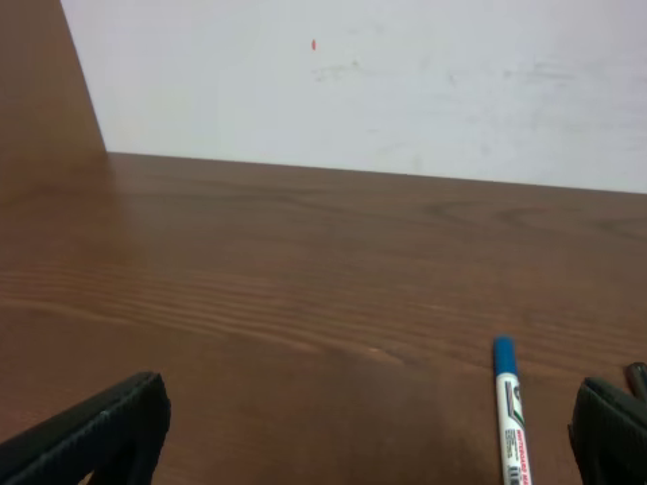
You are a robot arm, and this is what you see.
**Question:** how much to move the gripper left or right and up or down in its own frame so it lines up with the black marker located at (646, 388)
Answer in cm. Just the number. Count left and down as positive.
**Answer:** -18.8, 14.4

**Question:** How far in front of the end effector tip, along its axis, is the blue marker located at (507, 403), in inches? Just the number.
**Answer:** 5.2

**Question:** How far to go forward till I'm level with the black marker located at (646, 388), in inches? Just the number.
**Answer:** 5.9

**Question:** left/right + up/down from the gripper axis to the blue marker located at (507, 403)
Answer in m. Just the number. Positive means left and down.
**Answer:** -0.089, 0.140

